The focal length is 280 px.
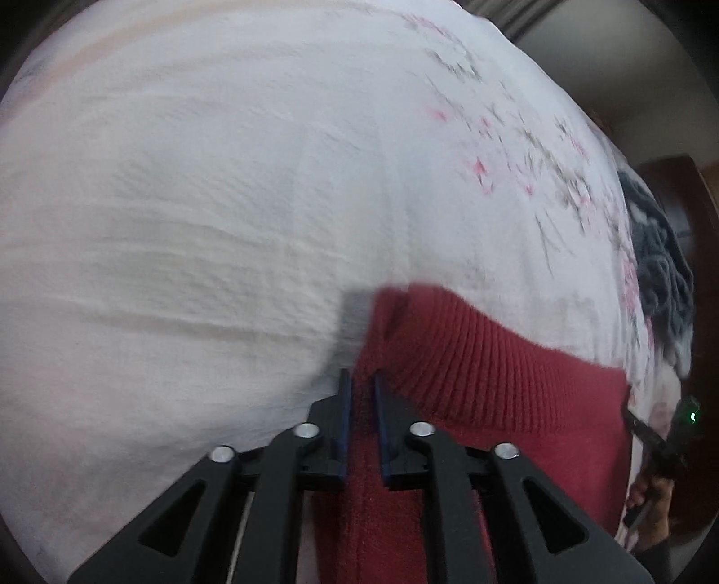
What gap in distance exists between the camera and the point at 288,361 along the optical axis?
0.109m

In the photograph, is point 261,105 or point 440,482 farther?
point 261,105

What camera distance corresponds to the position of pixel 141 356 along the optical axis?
0.082 m

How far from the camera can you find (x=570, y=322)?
215 mm

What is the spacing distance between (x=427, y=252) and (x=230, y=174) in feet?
0.379

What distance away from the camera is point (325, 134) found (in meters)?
0.143

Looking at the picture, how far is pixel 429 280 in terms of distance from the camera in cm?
15.2

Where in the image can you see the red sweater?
[485, 377]

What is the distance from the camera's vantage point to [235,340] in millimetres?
100

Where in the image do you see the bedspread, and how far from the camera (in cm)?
(224, 224), 10.9 cm

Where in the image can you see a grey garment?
(661, 269)

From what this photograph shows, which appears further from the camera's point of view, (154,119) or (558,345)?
(558,345)

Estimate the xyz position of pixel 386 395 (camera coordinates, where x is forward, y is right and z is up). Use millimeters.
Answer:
(102, 11, -35)

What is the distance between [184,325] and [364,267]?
0.283ft

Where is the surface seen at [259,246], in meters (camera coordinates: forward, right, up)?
(0.114, -0.043, 0.025)

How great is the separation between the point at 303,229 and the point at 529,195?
24.6 cm

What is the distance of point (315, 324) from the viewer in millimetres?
118

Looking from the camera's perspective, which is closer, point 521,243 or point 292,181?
point 292,181

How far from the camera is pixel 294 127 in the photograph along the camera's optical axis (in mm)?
136

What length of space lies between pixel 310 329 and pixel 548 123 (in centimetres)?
55.7
